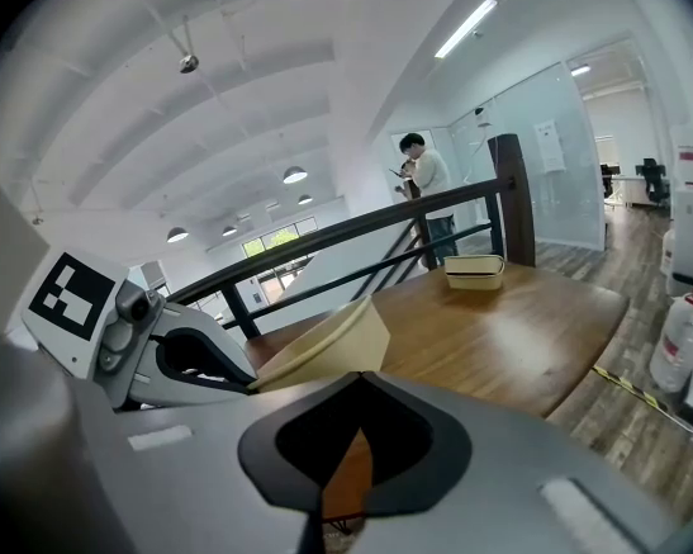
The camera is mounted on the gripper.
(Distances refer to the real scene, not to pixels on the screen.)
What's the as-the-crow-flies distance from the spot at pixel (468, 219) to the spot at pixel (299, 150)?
Approx. 4.31m
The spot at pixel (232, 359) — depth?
Approx. 0.15m
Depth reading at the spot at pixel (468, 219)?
Approx. 3.10m
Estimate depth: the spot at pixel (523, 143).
Approx. 1.65m
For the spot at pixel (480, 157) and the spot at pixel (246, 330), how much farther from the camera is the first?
Approx. 1.66m
